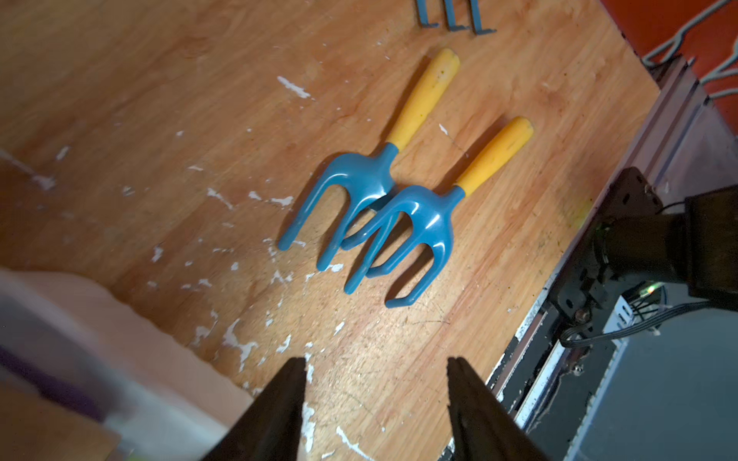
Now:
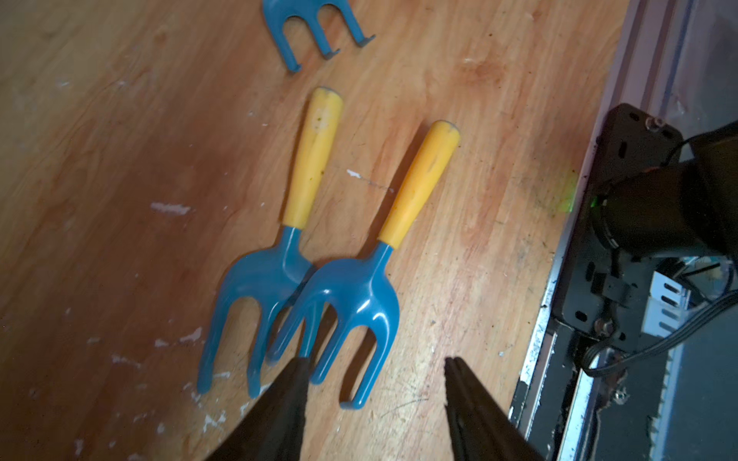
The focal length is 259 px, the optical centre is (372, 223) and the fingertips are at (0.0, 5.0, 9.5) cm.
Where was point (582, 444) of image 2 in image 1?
[543, 397]
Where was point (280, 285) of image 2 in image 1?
[369, 189]
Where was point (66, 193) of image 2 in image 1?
[206, 31]
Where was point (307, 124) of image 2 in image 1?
[430, 72]
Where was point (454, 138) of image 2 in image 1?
[530, 134]
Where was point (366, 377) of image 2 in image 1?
[419, 285]
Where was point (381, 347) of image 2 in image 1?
[436, 266]
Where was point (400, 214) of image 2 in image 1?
[478, 171]
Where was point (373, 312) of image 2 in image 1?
[438, 237]
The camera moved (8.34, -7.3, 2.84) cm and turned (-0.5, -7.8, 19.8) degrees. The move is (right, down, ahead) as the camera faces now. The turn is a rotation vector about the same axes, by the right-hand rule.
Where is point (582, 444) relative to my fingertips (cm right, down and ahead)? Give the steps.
Same point in image 1: (543, 397)
Lens distortion: small
With the camera's turn undone = (543, 397) rotated by (0.5, 7.8, -19.8) degrees = (655, 333)
Shift in y = 333 - 444 = -111 px
Pixels from centre = 333 - 223 = 110 px
Depth = (focal length * move down - pixels from centre * move ahead) / shift = (259 * (-7.3) - 110 * 2.84) / (-111) = (-1890.7 - 312.4) / (-111) = -2203.1 / (-111) = 19.8 cm
Right of the camera ≈ 16.1 cm
Down from the camera ≈ 15.9 cm
From the fingertips = (right, down, depth) - fingertips = (16.1, 15.9, 19.8) - (0.0, 5.0, 9.5) = (16.1, 10.9, 10.3) cm
Is that point where the fingertips would close? no
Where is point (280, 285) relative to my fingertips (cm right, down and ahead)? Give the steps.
Same point in image 1: (369, 189)
Lens distortion: small
With the camera's turn undone = (369, 189) rotated by (0.5, 7.8, -19.8) degrees = (392, 184)
Shift in x = 392 - 280 = 112 px
Pixels from centre = 392 - 372 = 20 px
Depth = (focal length * move right - pixels from centre * move ahead) / shift = (259 * 8.34 - 20 * 2.84) / 112 = (2160.06 - 56.8) / 112 = 2103.26 / 112 = 18.8 cm
Right of the camera ≈ -6.7 cm
Down from the camera ≈ 4.2 cm
From the fingertips = (right, down, depth) - fingertips = (-6.7, 4.2, 18.8) - (0.0, 5.0, 9.5) = (-6.7, -0.8, 9.3) cm
Is that point where the fingertips would close? no
